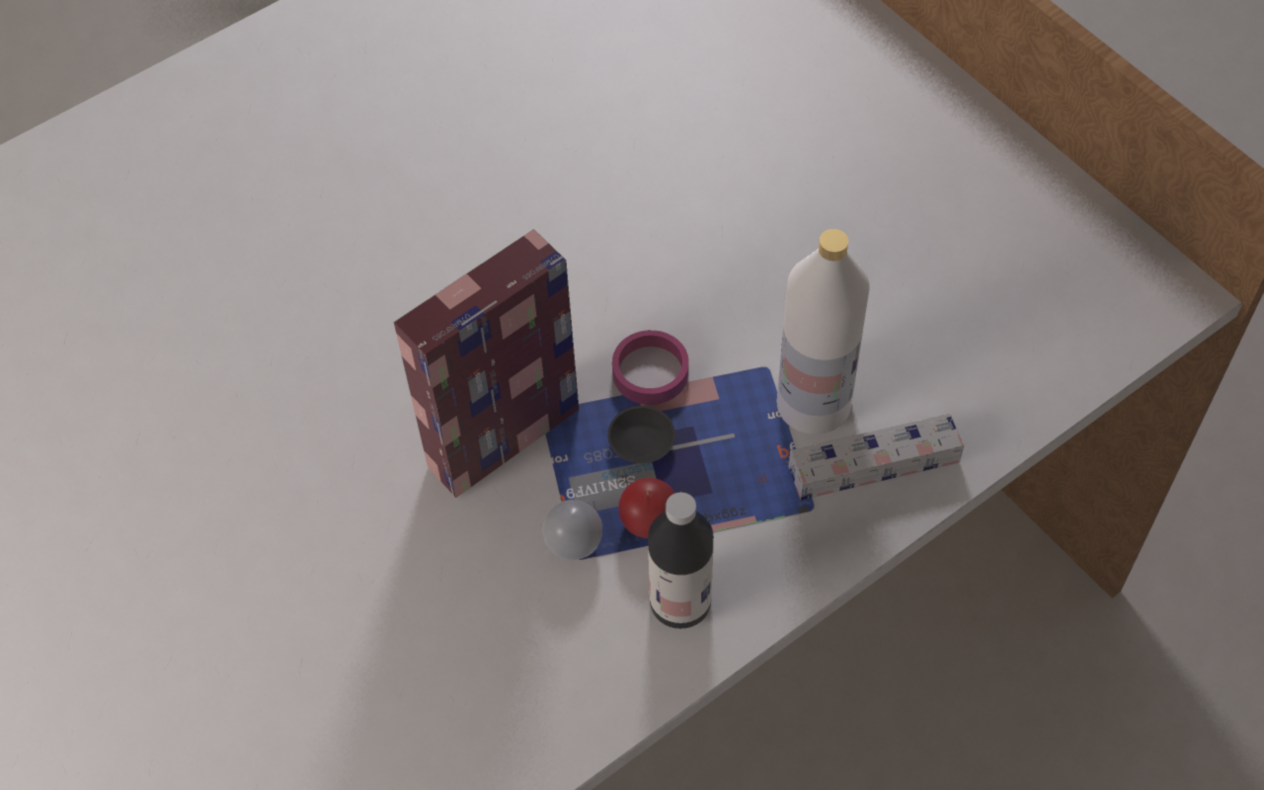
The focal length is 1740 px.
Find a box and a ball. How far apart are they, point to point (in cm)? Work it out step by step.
Box: pixel (875, 456), depth ≈ 197.6 cm
Ball: pixel (572, 529), depth ≈ 190.5 cm
Offset in the image plane ≈ 35.0 cm
Depth offset = 197.6 - 190.5 = 7.1 cm
Distance = √(offset in the image plane² + depth offset²) = √(35.0² + 7.1²) = 35.7 cm
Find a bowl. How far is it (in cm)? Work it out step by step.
Location: (641, 434)
Edges: (607, 434), (674, 434)
Size in the image = 674 - 607 = 67 px
Real size ≈ 7.8 cm
Distance = focal length · real size / size in the image = 1740 · 7.8 / 67 = 202.6 cm
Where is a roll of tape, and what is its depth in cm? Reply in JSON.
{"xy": [645, 342], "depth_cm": 210.2}
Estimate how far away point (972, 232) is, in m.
2.197
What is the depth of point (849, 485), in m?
1.990
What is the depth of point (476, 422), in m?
1.917
